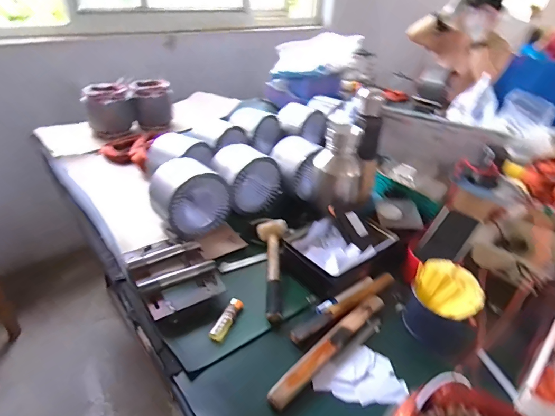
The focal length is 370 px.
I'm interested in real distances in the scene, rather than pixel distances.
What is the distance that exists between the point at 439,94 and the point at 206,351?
1.650m

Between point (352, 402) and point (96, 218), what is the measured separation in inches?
24.62

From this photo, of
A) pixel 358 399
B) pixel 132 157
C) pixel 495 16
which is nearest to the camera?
pixel 358 399

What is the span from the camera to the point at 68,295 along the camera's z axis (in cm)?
183.6

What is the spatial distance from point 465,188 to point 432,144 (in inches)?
5.77

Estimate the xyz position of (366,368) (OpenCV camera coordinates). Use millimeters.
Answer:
(137, 248, 569)

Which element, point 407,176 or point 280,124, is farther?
point 280,124

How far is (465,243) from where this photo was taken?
0.734 metres

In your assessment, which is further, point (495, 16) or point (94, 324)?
point (495, 16)

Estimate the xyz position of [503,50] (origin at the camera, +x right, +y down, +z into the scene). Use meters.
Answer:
(1.117, -0.775, 1.821)

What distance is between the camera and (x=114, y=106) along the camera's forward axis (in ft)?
4.374

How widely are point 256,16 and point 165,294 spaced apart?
200.5 cm

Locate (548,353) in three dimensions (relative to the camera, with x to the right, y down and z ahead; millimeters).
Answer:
(385, 206, 523)

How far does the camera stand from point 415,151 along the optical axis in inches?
38.03

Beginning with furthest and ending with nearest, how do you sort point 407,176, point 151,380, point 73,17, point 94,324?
point 94,324 → point 73,17 → point 151,380 → point 407,176

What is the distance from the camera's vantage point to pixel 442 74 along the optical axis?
5.604 ft

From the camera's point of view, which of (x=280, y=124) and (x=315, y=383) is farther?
(x=280, y=124)

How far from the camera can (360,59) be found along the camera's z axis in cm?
255.5

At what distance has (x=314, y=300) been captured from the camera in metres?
0.679

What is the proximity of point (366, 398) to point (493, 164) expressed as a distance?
1.874ft

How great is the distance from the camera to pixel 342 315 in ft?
2.115

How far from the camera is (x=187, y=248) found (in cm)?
73.4

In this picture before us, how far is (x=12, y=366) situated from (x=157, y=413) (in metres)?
0.621
